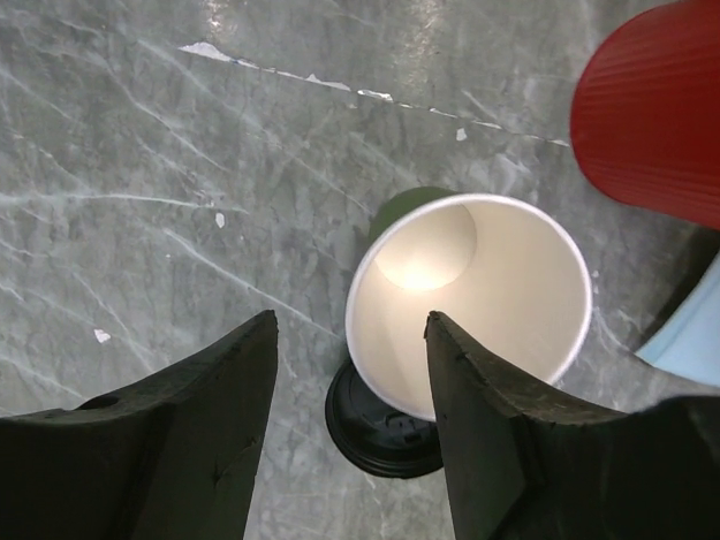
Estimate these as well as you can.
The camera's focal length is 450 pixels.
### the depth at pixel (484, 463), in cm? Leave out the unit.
7.9

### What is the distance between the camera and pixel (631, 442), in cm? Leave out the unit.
4.0

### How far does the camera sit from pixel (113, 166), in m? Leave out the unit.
0.247

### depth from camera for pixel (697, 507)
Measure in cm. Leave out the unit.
3.3

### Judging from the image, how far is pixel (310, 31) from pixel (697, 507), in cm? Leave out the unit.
24.5

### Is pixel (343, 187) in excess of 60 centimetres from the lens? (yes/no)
No

